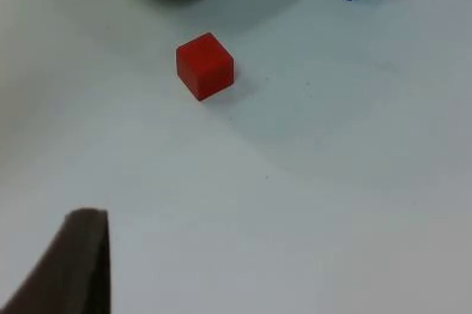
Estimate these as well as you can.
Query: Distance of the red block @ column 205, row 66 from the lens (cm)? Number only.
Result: 48.4
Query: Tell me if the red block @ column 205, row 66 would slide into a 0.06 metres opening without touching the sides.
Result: Yes
